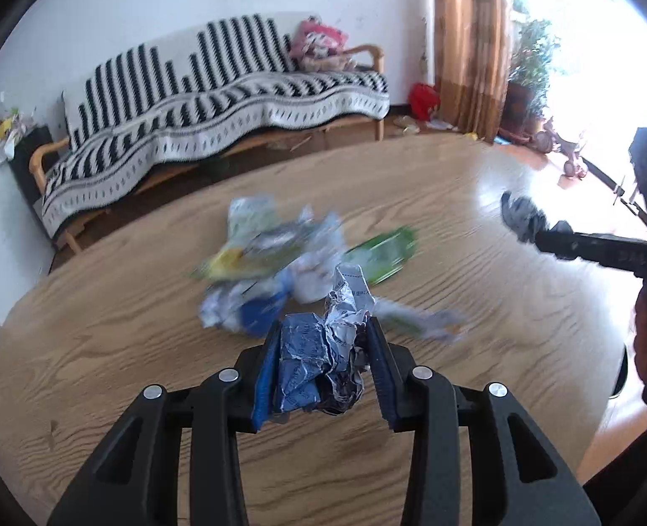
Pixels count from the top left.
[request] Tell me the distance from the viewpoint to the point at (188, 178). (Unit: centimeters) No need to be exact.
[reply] 131
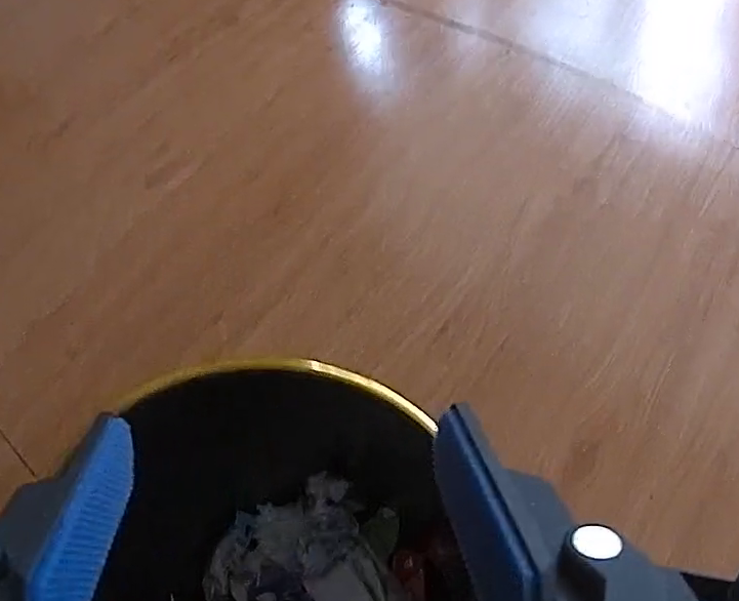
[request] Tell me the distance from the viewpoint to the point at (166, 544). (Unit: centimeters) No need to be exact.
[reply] 41
